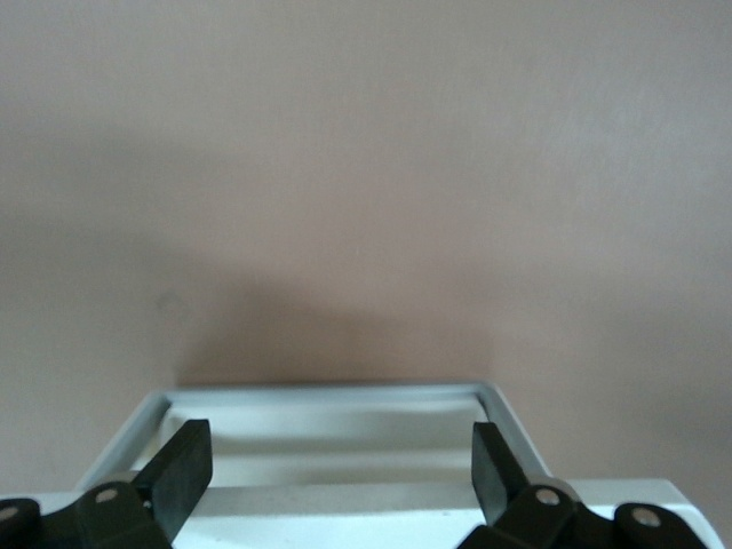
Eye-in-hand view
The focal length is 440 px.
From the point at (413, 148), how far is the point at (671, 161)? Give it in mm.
About 188 mm.
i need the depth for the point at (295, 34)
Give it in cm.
About 28.9 cm.
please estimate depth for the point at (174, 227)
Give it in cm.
About 32.8 cm.
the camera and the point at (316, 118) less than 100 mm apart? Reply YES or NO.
NO.
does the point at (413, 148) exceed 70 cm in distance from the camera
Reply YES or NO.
NO.
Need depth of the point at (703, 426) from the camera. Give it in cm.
About 39.2 cm.
